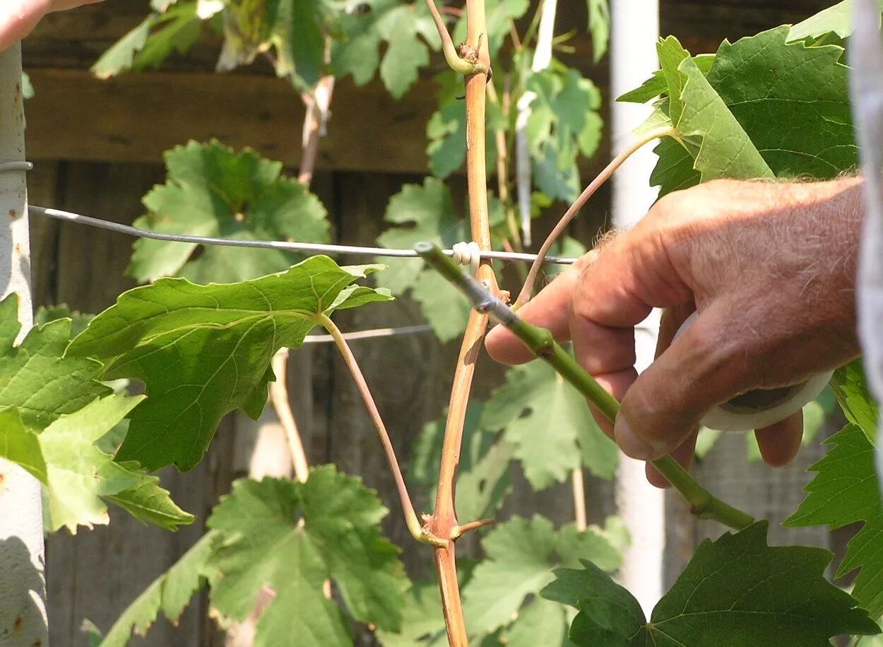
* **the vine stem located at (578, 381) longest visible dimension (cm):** 15.9
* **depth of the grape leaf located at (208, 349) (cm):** 66.3
